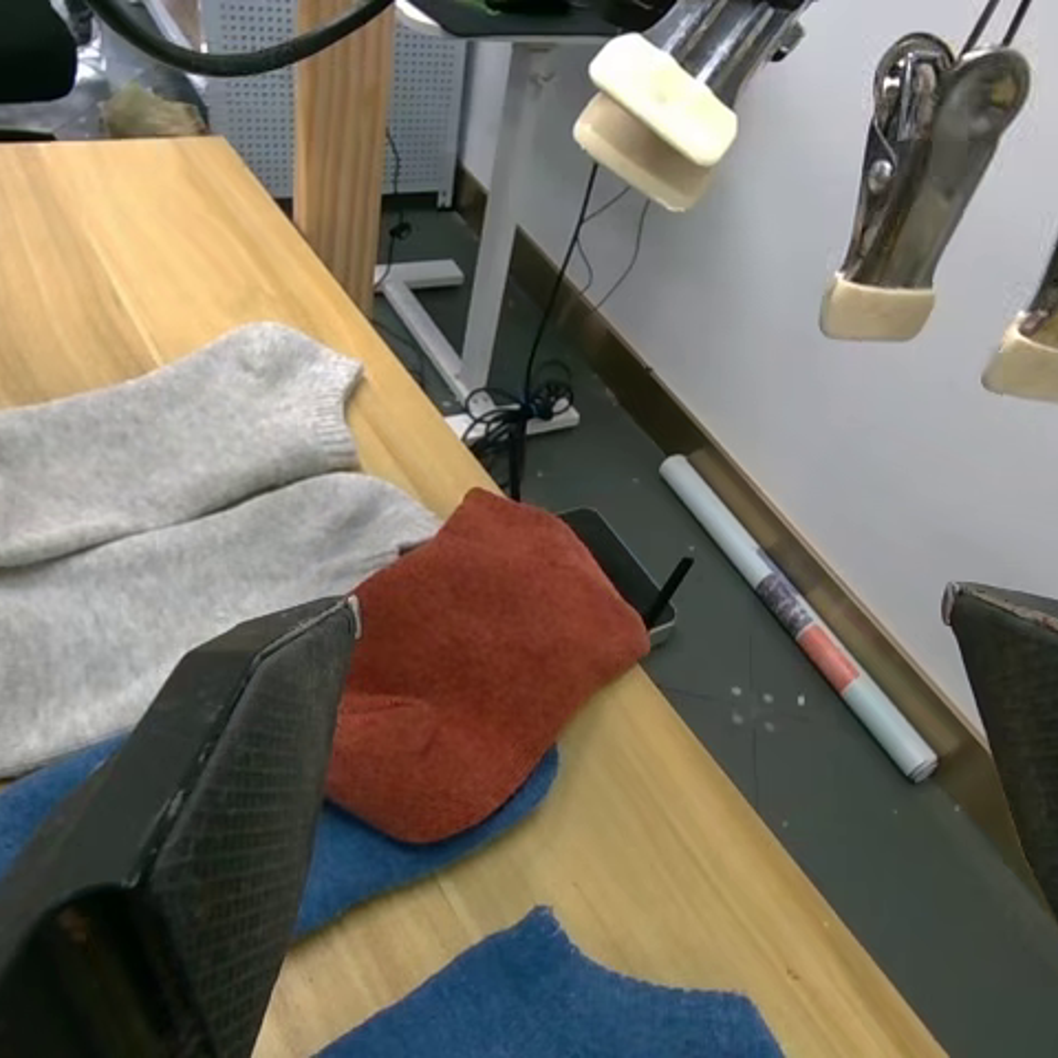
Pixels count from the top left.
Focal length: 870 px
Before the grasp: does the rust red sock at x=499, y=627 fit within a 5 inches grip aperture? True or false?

true

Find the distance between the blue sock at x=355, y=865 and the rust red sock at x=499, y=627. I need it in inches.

3.8

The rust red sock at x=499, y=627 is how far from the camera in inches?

12.4

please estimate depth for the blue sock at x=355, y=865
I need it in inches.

9.8

